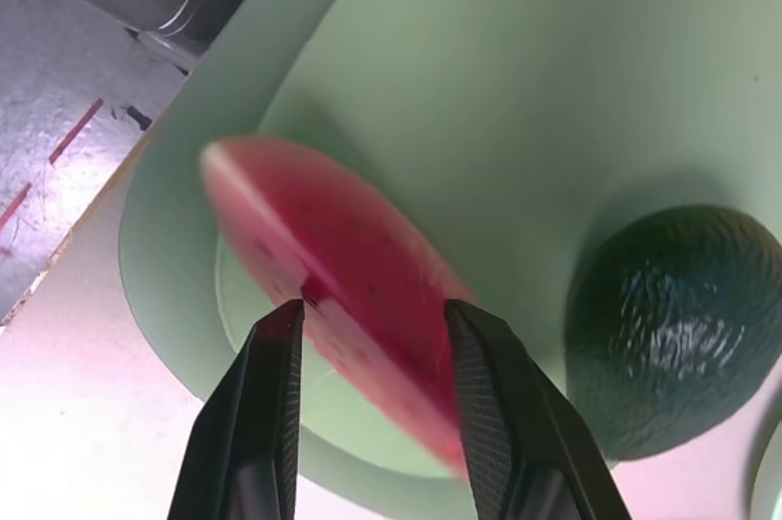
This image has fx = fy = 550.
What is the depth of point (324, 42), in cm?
15.0
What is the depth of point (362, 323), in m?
0.129
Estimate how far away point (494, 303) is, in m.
0.182
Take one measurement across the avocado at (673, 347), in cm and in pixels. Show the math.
Real size ≈ 7.4 cm
Opposite edges: (673, 209), (673, 447)
Apparent size = 447 - 209 = 238 px
